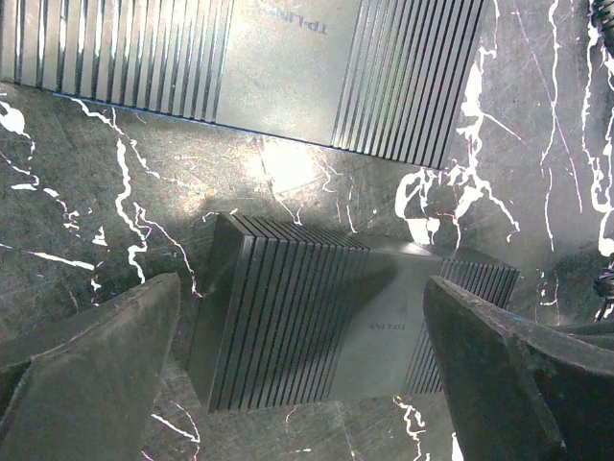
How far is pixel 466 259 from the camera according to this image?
7.22 inches

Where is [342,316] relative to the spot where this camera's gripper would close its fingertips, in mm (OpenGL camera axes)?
(16, -13, -6)

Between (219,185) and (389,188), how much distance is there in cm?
7.5

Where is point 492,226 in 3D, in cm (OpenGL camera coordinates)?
(9.8, 0.2, -21.9)

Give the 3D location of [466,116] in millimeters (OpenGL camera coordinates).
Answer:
(73, 52, -191)

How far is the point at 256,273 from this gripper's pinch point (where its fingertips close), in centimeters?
2.0

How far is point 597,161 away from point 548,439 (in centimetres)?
22.7

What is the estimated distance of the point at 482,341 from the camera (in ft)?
0.333

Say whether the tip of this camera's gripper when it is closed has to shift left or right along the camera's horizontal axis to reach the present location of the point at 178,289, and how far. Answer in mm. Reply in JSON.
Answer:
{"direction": "left", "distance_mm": 43}

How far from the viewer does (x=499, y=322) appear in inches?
3.87

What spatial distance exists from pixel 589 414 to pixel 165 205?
127mm

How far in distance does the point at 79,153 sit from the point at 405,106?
107 millimetres

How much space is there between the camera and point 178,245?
14.8 cm

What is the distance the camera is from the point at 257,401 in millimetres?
149

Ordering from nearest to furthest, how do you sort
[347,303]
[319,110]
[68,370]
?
[68,370], [319,110], [347,303]

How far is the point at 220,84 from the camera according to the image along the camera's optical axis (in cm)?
11.5

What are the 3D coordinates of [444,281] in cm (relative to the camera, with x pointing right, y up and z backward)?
(4.5, -1.7, -13.5)

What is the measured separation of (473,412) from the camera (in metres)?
0.107

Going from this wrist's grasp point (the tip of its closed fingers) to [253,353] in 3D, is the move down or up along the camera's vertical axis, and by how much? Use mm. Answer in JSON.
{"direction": "down", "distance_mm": 24}

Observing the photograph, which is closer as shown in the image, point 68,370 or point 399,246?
point 68,370

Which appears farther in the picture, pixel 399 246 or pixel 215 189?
pixel 399 246

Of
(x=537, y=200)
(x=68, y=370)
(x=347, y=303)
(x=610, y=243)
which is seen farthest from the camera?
(x=610, y=243)

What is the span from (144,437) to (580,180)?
0.259 metres

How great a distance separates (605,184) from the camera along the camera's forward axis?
25.5cm

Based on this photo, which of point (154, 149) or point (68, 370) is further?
point (154, 149)

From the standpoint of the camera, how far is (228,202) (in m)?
0.152

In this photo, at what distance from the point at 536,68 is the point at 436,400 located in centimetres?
18.6
